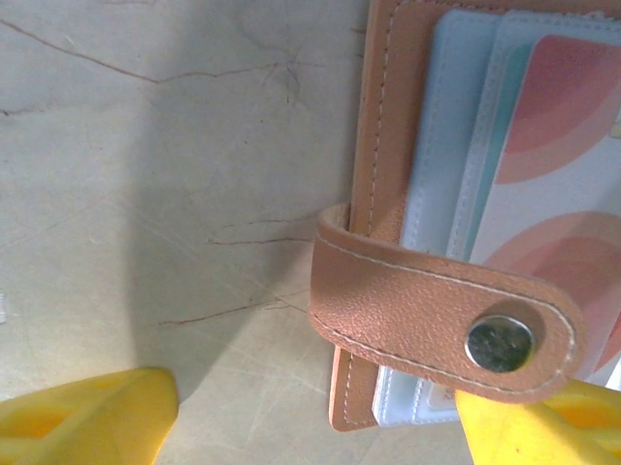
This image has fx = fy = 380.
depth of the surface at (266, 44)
around 66 mm
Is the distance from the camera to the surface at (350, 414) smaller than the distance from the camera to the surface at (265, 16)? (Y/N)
N
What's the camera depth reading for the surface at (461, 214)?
around 75 mm
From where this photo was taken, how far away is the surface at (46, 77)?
around 62 mm
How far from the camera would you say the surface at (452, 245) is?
around 77 mm
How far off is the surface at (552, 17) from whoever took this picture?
around 66 mm
